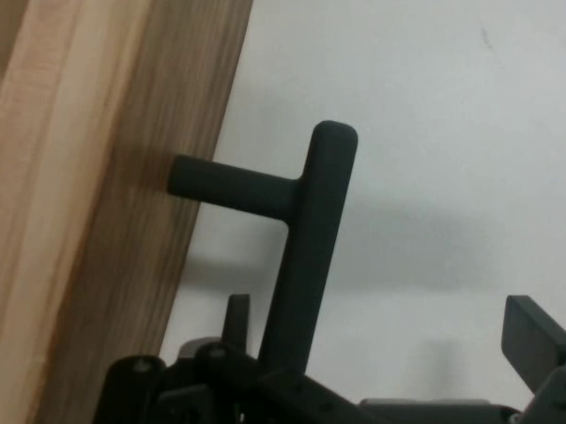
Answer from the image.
camera to the spot at (237, 141) distance pls
Give it in centimeters.
Approximately 26.1 cm.
Could you tell me how far apart the spot at (237, 141) and the spot at (244, 197) really are in centimeters?
Approximately 9.6 cm.
Please tell me the depth of the spot at (559, 291) as seen from the camera. Give it in centimeters.
Approximately 24.4 cm.
